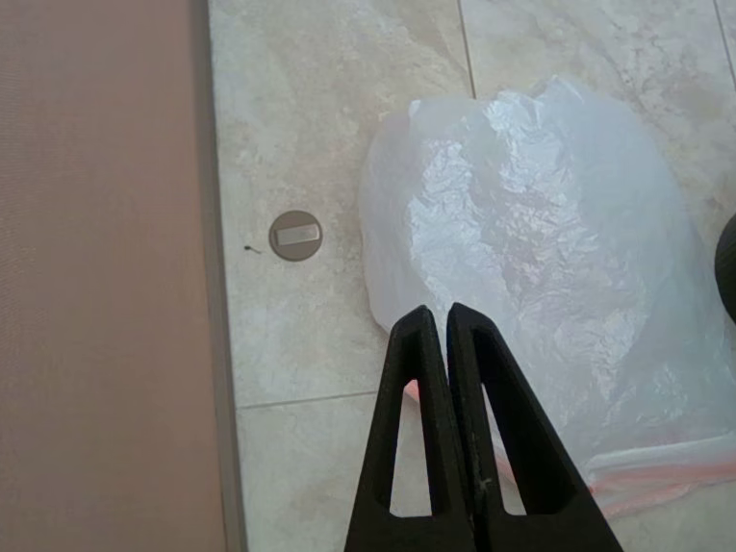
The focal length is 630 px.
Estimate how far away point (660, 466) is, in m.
0.62
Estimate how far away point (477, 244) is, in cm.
53.5
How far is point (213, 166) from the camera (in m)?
0.69
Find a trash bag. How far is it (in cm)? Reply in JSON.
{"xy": [524, 219], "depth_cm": 54.0}
